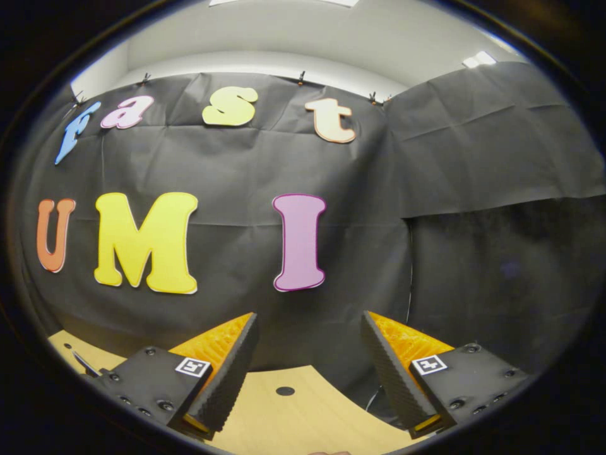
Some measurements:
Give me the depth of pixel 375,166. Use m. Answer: 0.677 metres
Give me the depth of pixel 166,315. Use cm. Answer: 40.0 centimetres
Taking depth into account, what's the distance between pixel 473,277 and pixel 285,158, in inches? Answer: 29.3 inches
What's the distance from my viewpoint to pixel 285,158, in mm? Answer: 594 millimetres
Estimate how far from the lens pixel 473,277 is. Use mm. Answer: 455 millimetres
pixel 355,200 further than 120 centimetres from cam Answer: no
